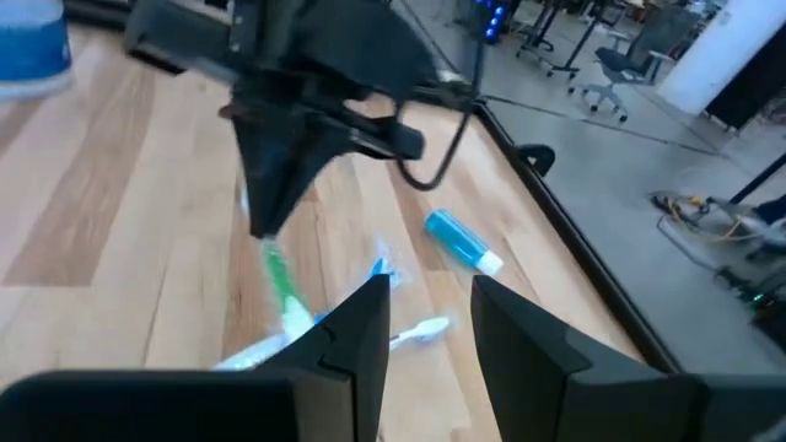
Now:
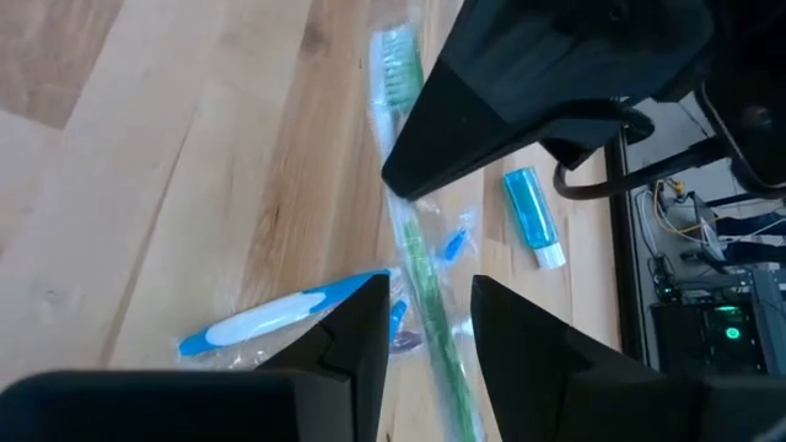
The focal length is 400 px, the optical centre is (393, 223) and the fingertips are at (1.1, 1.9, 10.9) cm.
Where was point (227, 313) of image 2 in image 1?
[215, 366]
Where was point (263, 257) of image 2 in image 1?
[235, 325]
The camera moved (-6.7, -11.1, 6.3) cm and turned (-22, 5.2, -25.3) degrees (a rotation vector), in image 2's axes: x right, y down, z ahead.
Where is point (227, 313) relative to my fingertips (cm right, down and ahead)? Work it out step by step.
In image 1: (215, 366)
Lens distortion: small
With the camera's turn undone = (215, 366) rotated by (22, -5.2, 25.3) degrees = (163, 116)
Disparity in y = 116 − 313 = -197 px
Pixels from centre = 116 − 223 = -107 px
Depth = (focal length × move down − pixels from centre × move ahead) ÷ disparity = (400 × (-11.1) − (-107) × 6.3) ÷ (-197) = (-4440 − (-674.1)) ÷ (-197) = -3765.9 ÷ (-197) = 19.1 cm
Right of the camera = (x − centre x) × depth ÷ focal length = (227 − 393) × 19.1 ÷ 400 = -7.9 cm
Down from the camera = (y − centre y) × depth ÷ focal length = (313 − 223) × 19.1 ÷ 400 = 4.3 cm
From the fingertips = (right, down, depth) − fingertips = (-7.9, 4.3, 19.1) − (1.1, 1.9, 10.9) = (-9.0, 2.4, 8.2) cm
Between the fingers? no
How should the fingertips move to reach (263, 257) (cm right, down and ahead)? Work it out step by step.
In image 1: (235, 325)
Lens distortion: small
With the camera's turn undone = (235, 325) rotated by (22, -5.2, 25.3) degrees = (194, 85)
Disparity in y = 85 − 257 = -172 px
Pixels from centre = 85 − 223 = -138 px
Depth = (focal length × move down − pixels from centre × move ahead) ÷ disparity = (400 × (-11.1) − (-138) × 6.3) ÷ (-172) = (-4440 − (-869.4)) ÷ (-172) = -3570.6 ÷ (-172) = 20.8 cm
Right of the camera = (x − centre x) × depth ÷ focal length = (263 − 393) × 20.8 ÷ 400 = -6.8 cm
Down from the camera = (y − centre y) × depth ÷ focal length = (257 − 223) × 20.8 ÷ 400 = 1.8 cm
From the fingertips = (right, down, depth) − fingertips = (-6.8, 1.8, 20.8) − (1.1, 1.9, 10.9) = (-7.9, -0.1, 9.9) cm
Between the fingers? no
